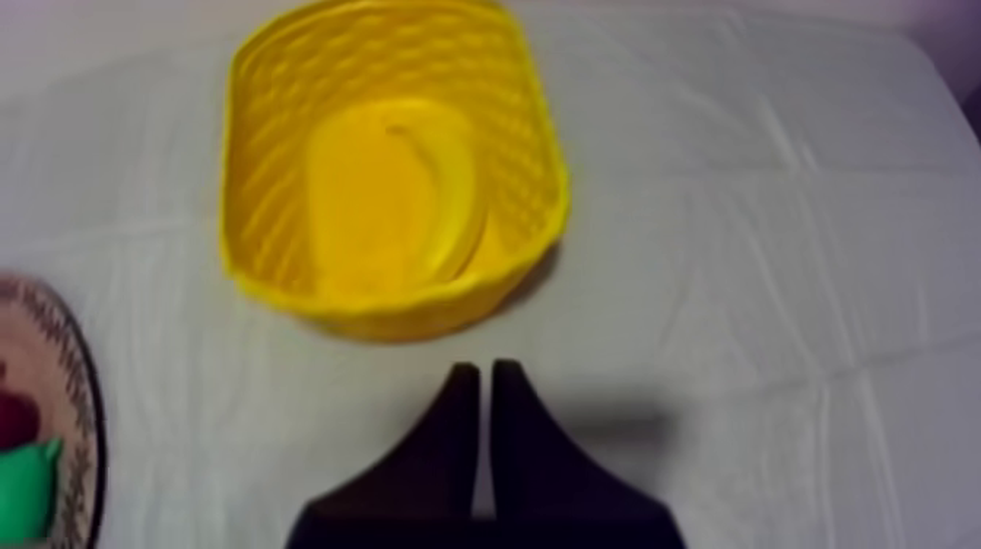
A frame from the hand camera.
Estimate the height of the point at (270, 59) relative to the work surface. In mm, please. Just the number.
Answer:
86
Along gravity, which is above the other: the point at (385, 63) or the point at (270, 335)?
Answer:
point at (385, 63)
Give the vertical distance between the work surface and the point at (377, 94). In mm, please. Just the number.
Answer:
19
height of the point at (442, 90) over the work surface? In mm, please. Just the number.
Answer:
25
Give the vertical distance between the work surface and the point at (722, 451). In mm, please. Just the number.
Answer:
0
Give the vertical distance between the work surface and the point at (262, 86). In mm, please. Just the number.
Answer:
80
